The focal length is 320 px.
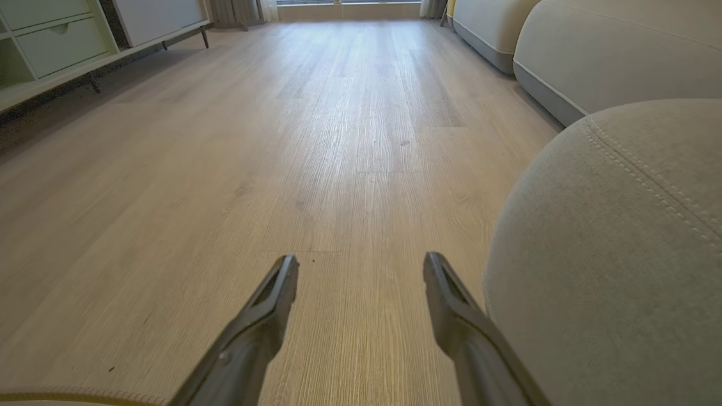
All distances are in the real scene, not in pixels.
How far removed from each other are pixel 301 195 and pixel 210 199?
22.9cm

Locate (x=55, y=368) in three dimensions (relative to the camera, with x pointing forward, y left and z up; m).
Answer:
(0.449, 0.462, -0.251)

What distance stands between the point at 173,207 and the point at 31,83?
2.755ft

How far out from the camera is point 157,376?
0.439 m

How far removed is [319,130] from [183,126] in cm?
51.6

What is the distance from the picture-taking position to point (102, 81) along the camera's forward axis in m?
1.705

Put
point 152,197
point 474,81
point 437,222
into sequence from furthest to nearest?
point 474,81 > point 152,197 > point 437,222

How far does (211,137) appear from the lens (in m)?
1.077

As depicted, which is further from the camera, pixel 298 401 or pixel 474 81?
pixel 474 81

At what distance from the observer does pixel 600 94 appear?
80.7 cm

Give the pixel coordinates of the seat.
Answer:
[639,251]

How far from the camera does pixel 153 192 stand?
0.823m

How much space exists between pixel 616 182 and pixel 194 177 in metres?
0.921

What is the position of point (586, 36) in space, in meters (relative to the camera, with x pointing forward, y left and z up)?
(0.878, -0.624, 0.463)

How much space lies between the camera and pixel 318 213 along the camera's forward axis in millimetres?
728

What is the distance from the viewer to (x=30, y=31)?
1010 millimetres

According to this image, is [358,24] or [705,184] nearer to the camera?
[705,184]

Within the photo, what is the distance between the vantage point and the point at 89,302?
1.789ft
